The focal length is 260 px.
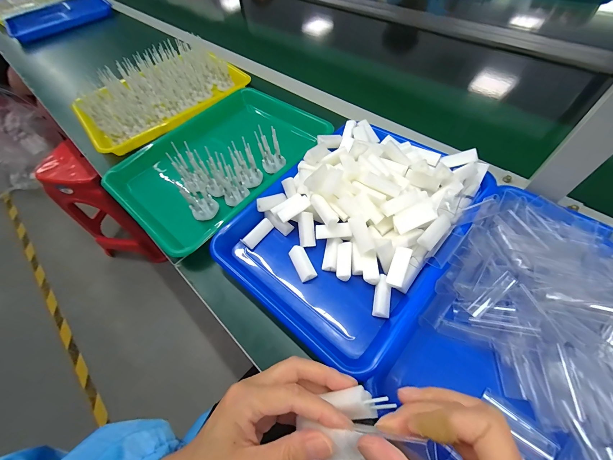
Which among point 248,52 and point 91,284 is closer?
point 91,284

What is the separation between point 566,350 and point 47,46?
51.40 inches

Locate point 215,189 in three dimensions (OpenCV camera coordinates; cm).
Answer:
(-14.5, -6.4, 41.7)

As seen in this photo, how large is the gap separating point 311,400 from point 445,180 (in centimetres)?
30.0

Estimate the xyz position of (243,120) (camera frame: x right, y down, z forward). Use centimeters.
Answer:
(-13.4, -23.3, 55.4)

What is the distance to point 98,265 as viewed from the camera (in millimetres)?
1142

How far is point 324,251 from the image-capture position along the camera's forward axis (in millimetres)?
341

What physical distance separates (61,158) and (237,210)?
923mm

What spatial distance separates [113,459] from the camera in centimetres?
20.9

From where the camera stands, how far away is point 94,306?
1.041 m

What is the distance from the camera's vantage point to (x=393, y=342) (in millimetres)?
257

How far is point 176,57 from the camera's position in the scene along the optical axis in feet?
1.931

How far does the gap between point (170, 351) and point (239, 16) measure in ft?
6.128

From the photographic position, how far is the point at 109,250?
112.7cm

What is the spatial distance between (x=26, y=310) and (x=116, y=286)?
0.870 meters

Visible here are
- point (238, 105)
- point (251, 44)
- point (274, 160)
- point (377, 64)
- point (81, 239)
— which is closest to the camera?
point (274, 160)

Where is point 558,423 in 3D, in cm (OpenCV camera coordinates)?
(20.2, 15.5, 21.0)

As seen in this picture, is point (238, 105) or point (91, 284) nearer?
point (238, 105)

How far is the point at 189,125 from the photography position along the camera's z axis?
49.3cm

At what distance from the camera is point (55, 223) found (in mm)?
1264

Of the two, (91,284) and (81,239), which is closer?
(91,284)

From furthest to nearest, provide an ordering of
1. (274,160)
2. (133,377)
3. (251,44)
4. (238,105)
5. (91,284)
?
(251,44) → (91,284) → (133,377) → (238,105) → (274,160)

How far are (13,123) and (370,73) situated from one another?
5.961ft
